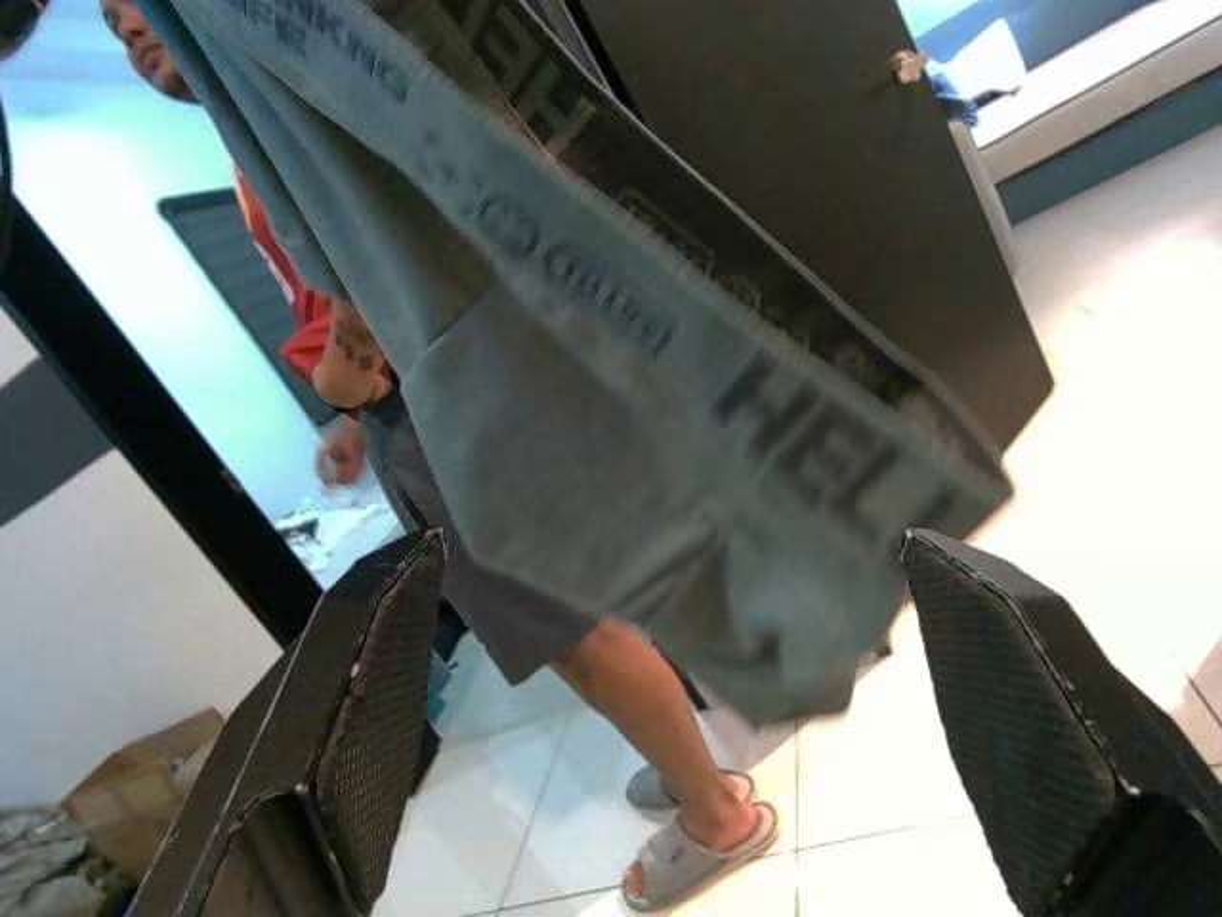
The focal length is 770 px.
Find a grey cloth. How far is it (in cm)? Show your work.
Pixel: (524, 629)
Endpoints: (369, 441), (557, 658)
Span in the image = sqrt((557 - 369)^2 + (658 - 441)^2) = 287 px
True span: about 35.1 cm
Depth = focal length * true span / span in the image = 770 * 35.1 / 287 = 94.2 cm
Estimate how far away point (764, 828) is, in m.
1.047
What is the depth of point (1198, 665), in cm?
92.9
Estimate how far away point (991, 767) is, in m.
0.087
